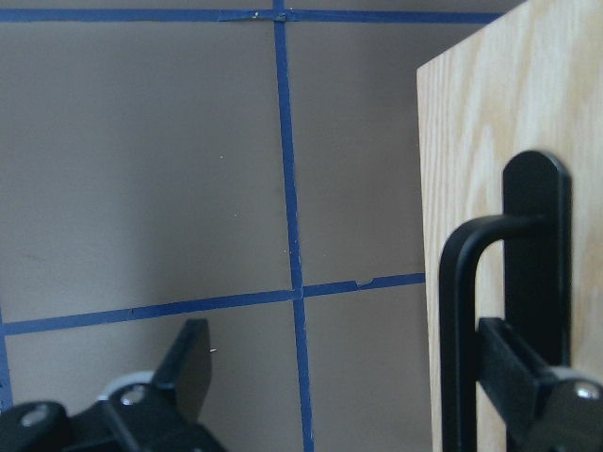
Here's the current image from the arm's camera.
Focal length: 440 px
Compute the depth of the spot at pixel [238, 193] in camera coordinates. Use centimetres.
37.6 cm
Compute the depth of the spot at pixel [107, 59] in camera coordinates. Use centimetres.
34.9 cm
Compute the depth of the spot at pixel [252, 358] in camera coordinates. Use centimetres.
38.8 cm
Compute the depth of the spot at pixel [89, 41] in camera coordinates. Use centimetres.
34.5 cm
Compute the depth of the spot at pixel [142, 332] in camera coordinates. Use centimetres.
36.8 cm
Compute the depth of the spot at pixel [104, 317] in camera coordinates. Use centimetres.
36.1 cm
